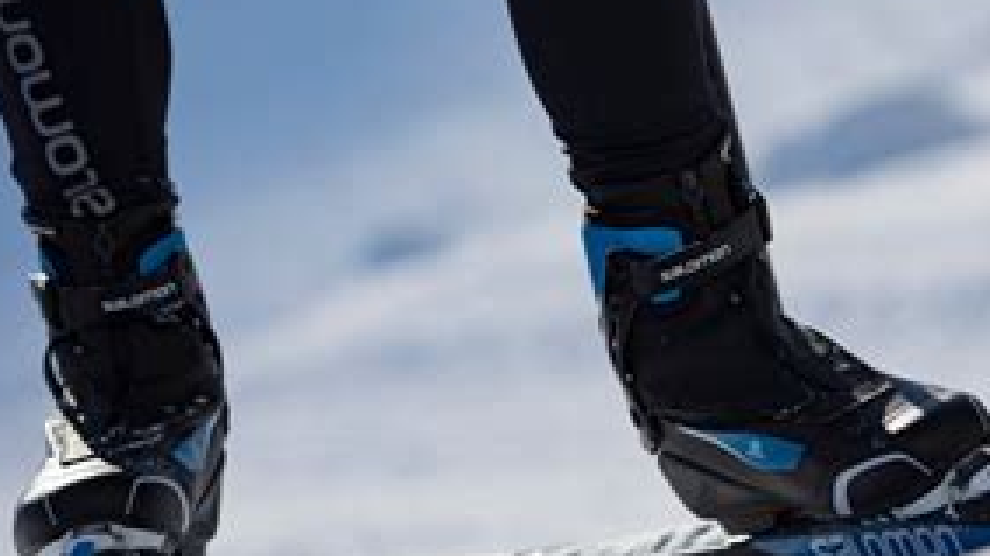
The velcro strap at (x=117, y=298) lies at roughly 1.61m from the camera.
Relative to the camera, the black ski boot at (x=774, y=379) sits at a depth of 1.52m.
